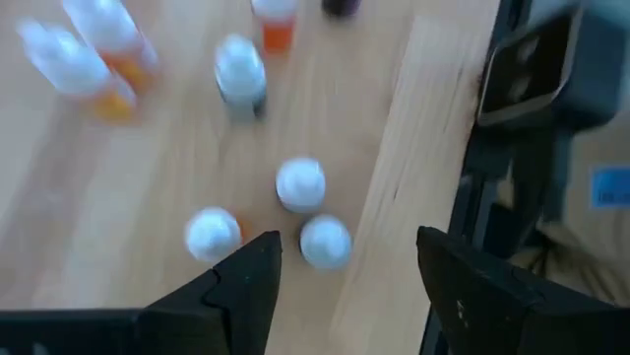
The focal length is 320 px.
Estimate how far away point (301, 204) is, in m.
0.111
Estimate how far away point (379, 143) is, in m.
0.159
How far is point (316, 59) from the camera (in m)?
0.159
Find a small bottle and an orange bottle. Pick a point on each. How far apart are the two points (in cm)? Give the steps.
Small bottle: pixel (69, 62), depth ≈ 10.0 cm
Orange bottle: pixel (281, 31), depth ≈ 13.8 cm
Difference across the image ≈ 6.8 cm
Depth difference = 13.8 - 10.0 = 3.8 cm
Distance = √(difference across the image² + depth difference²) = √(6.8² + 3.8²) = 7.8 cm
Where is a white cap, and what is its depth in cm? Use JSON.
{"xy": [300, 178], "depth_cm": 10.3}
